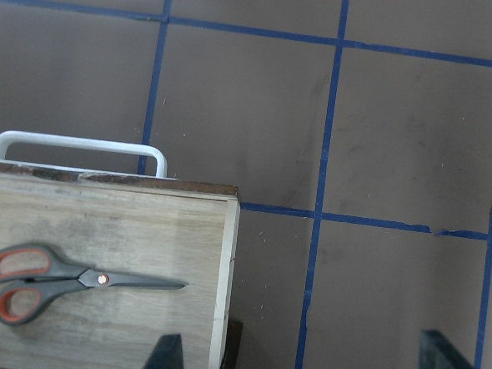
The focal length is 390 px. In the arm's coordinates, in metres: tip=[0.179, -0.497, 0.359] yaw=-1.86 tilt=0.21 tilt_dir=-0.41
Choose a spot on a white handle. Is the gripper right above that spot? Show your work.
White handle: at (10, 137)
Going straight down, the gripper lands at: (274, 273)
Gap right in the image ~ -0.254 m
Gap up in the image ~ 0.148 m
Image right, in the arm's axes = (cos(yaw), sin(yaw)) = (cos(-1.86), sin(-1.86)) = (-0.285, -0.958)
Image up, in the arm's axes = (-sin(yaw), cos(yaw)) = (0.958, -0.285)
Move = gap right * image right + gap up * image up = -0.254 * (-0.285, -0.958) + 0.148 * (0.958, -0.285) = (0.214, 0.201) m
Target = tip + move = (0.179, -0.497) + (0.214, 0.201) = (0.393, -0.296) m
Length of the move = sqrt(0.214**2 + 0.201**2) = 0.294 m
Lined up (within 0.02 m)? 0.294 >= 0.02, so no
